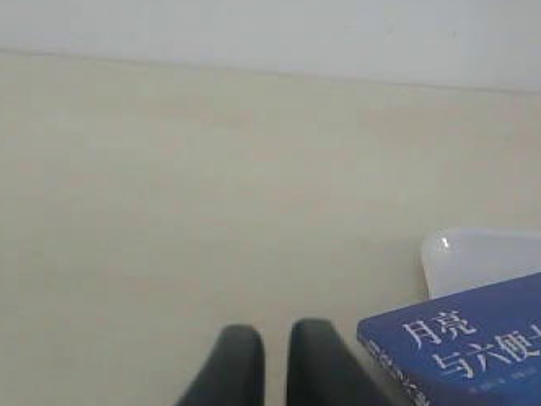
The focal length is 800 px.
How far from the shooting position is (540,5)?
2.119 feet

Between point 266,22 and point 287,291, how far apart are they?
0.980ft

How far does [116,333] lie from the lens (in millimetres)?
398

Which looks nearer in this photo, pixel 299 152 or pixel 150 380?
pixel 150 380

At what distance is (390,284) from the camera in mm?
446

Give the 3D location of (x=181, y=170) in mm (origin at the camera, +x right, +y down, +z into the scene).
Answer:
(-60, -22, 537)

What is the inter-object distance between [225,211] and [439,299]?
153 mm

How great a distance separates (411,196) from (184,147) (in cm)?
16.2

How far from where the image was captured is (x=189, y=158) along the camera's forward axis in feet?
1.81

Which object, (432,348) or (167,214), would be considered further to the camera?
(167,214)

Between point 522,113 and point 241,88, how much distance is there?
230mm

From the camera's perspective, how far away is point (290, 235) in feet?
1.58

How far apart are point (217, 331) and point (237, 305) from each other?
0.90 inches

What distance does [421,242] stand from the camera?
48.5cm

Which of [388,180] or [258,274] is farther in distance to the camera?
[388,180]

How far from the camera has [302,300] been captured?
0.43 m

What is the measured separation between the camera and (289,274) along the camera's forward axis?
1.471ft

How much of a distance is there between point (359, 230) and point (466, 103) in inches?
8.86

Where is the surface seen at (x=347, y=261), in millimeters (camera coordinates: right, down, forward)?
(45, 34, 463)

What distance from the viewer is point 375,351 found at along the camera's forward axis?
0.37 metres

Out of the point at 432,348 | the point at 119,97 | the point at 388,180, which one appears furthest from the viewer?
the point at 119,97

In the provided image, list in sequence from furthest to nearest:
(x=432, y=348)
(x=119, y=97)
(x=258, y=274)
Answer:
1. (x=119, y=97)
2. (x=258, y=274)
3. (x=432, y=348)

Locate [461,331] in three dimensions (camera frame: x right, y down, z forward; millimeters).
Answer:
(91, 61, 381)
